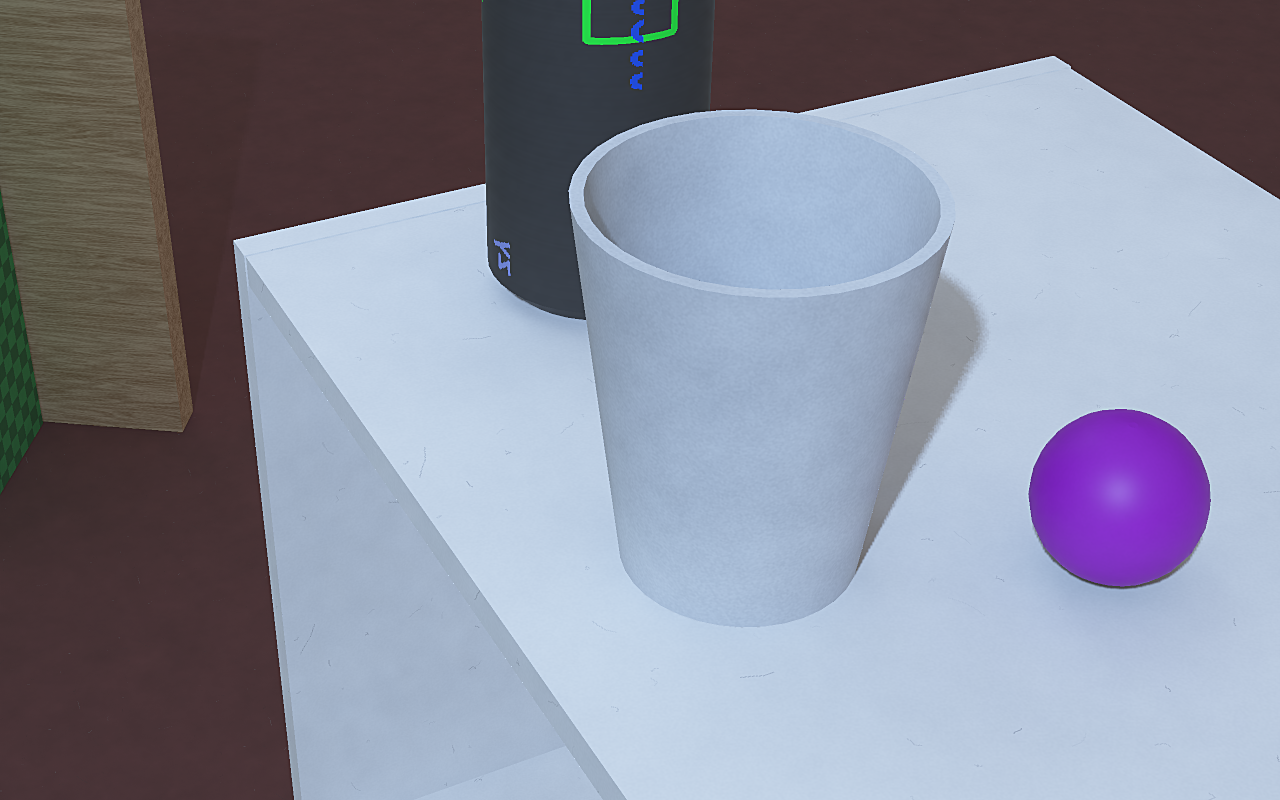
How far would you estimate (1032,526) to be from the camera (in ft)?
1.530

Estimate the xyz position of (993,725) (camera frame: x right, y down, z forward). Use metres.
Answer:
(0.074, 0.068, 0.411)

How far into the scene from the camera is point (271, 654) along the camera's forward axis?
2.481m

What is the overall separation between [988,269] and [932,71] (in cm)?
346.1

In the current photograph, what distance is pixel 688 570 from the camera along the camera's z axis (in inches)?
16.79

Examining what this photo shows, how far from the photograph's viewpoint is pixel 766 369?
38.4 cm

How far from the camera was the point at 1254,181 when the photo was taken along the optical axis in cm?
358.2

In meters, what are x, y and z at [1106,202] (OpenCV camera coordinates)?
(0.142, -0.060, 0.598)

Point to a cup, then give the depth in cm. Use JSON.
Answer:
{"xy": [751, 375], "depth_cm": 38.5}

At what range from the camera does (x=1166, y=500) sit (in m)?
0.424

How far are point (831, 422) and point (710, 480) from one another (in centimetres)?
2.8

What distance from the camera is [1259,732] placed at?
0.411 meters

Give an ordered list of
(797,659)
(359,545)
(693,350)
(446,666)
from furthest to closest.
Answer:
(446,666) → (359,545) → (797,659) → (693,350)

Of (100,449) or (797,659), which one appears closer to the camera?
(797,659)

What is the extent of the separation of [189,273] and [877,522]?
2.889m

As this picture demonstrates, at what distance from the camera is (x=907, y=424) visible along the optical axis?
500 mm

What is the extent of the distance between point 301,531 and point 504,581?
0.192 meters

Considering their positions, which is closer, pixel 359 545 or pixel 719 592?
pixel 719 592
